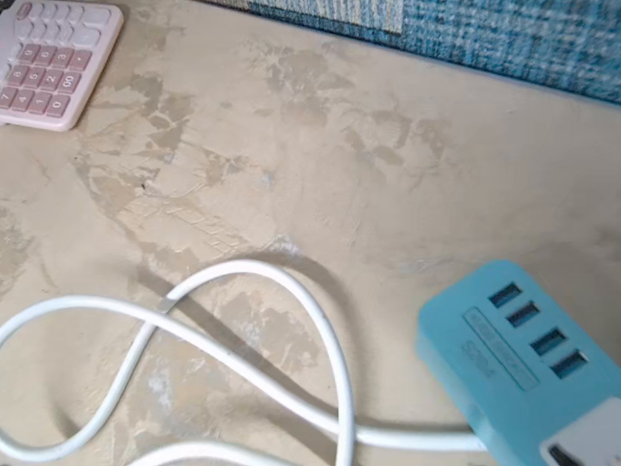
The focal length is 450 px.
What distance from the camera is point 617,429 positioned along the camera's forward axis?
18.1 cm

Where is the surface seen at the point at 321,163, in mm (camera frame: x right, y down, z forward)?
(4, -40, 288)

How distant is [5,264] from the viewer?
0.987 ft

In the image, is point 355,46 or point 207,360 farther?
point 355,46

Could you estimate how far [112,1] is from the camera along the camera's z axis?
1.312 feet

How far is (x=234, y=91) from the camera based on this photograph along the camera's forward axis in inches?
12.82

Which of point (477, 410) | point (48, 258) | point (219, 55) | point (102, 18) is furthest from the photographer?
point (102, 18)

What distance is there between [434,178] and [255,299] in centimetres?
11.9

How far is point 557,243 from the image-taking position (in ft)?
0.802

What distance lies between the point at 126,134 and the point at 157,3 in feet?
0.423

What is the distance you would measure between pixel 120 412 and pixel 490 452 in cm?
18.7

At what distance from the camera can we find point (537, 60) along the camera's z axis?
0.297 metres

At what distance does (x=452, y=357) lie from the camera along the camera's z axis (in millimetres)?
198

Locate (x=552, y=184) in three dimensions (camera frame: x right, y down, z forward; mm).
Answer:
(121, -23, 257)

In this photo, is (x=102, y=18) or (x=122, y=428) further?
(x=102, y=18)

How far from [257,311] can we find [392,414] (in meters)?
0.085

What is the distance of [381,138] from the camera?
0.287 m

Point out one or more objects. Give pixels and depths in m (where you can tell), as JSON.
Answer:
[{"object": "pink-keyed calculator", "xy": [28, 63], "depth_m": 0.354}, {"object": "cord", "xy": [245, 267]}]
